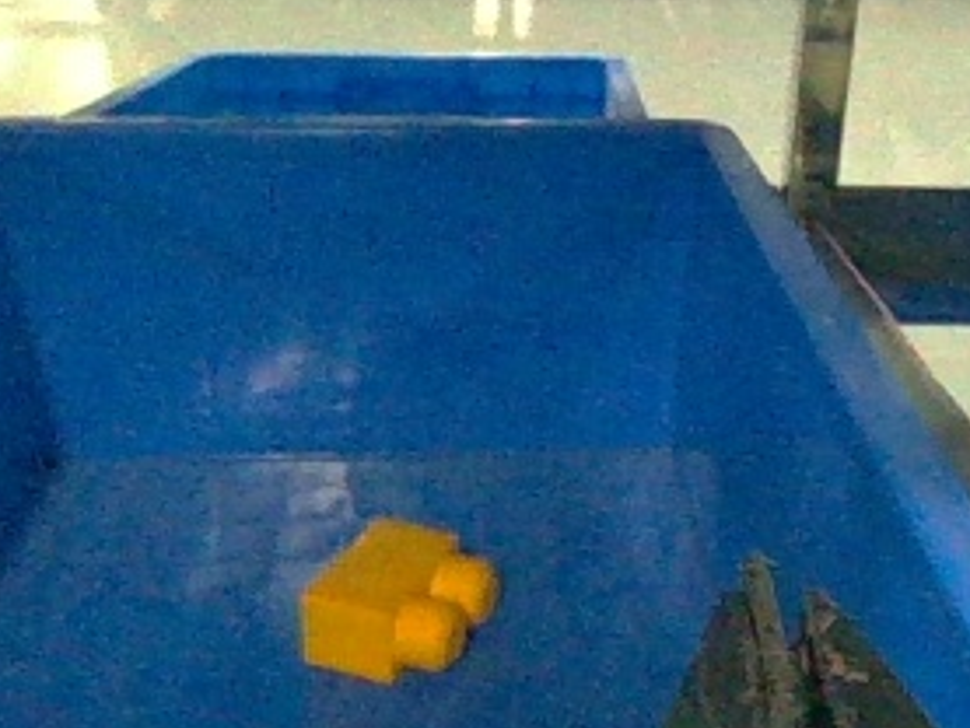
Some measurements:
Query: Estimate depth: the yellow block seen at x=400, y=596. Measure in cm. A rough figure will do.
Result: 54
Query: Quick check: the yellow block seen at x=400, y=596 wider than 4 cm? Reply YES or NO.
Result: YES
